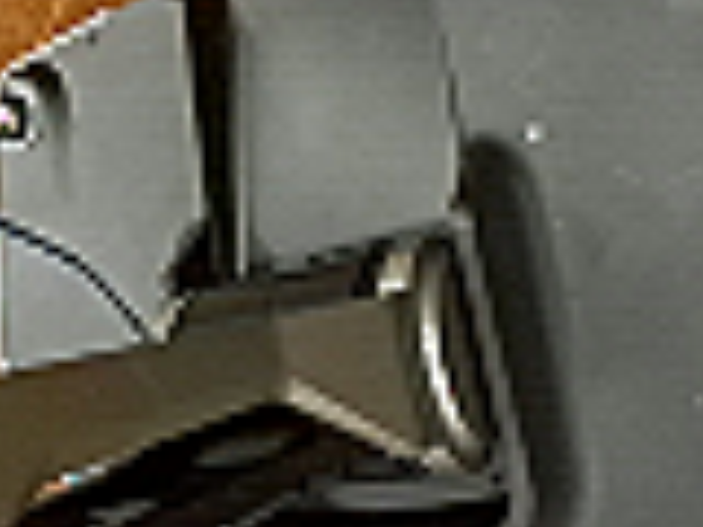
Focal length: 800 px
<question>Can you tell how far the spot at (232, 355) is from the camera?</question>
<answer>Around 302 millimeters.</answer>
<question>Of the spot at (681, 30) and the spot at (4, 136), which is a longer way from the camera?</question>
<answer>the spot at (4, 136)</answer>
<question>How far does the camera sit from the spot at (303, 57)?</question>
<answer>Somewhere near 572 millimeters.</answer>
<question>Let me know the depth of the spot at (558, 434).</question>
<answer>Roughly 411 millimeters.</answer>
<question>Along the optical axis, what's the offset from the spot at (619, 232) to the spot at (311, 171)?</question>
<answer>Roughly 141 millimeters farther from the camera.</answer>
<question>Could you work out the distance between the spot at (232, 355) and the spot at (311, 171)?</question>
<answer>The distance is about 269 millimeters.</answer>
